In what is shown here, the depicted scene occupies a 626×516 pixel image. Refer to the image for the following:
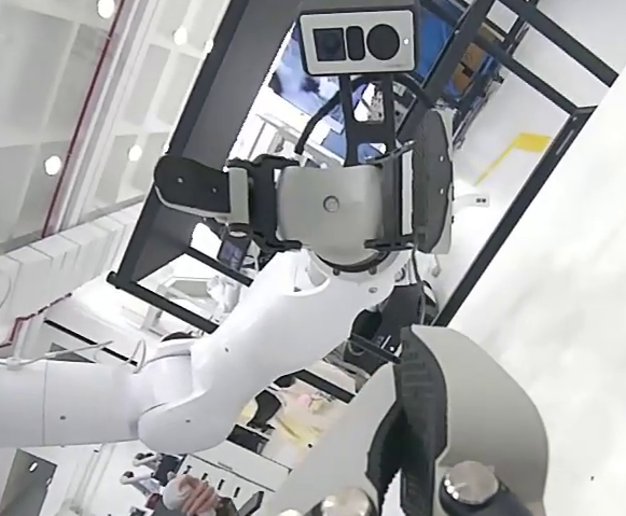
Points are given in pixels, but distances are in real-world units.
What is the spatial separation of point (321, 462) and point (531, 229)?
1.511 ft

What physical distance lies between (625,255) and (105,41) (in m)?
4.054

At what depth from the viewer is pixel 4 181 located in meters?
3.621

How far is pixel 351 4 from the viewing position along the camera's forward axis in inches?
11.86

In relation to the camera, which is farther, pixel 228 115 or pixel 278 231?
pixel 228 115

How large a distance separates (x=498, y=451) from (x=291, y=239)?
0.716 ft

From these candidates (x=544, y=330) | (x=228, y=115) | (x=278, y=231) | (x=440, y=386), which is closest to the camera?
(x=440, y=386)

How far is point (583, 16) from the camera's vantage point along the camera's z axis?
1853 millimetres

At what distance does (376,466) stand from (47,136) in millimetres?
4136

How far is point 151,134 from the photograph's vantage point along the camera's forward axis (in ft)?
14.264

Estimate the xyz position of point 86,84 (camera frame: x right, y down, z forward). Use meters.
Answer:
(-1.436, -1.131, 3.901)

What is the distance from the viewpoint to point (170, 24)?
399.6 centimetres

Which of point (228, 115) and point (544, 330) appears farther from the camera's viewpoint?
point (228, 115)

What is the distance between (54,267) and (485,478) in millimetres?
3984

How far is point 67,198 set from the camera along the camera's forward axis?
3906 mm

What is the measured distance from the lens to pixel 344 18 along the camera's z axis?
30.3cm

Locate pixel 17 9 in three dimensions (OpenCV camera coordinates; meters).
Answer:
(-1.467, -1.256, 3.074)

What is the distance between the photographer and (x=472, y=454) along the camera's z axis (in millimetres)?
82

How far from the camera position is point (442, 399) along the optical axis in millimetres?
92

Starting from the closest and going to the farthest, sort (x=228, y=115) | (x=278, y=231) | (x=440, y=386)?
(x=440, y=386), (x=278, y=231), (x=228, y=115)

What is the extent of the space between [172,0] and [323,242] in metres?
4.099

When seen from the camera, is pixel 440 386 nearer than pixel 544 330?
Yes

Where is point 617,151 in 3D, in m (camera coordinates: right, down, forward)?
(0.252, -0.094, 0.407)
